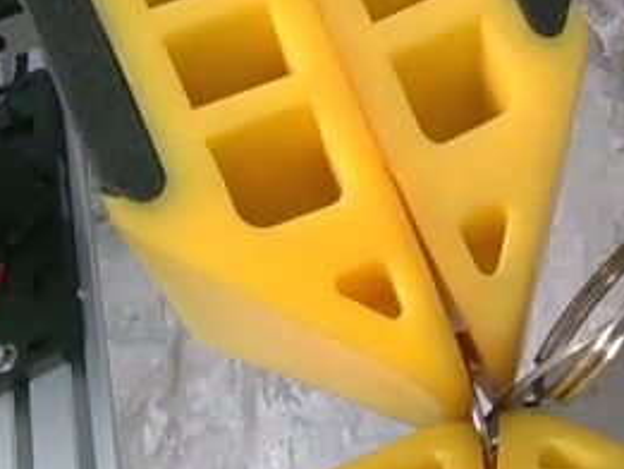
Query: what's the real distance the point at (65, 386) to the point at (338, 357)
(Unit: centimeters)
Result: 40
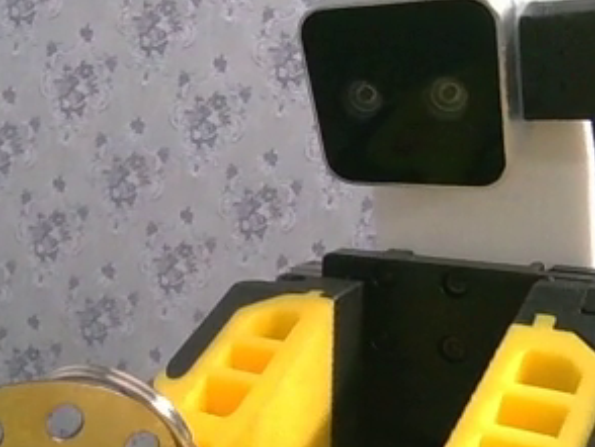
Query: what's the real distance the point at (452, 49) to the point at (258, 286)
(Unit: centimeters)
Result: 6
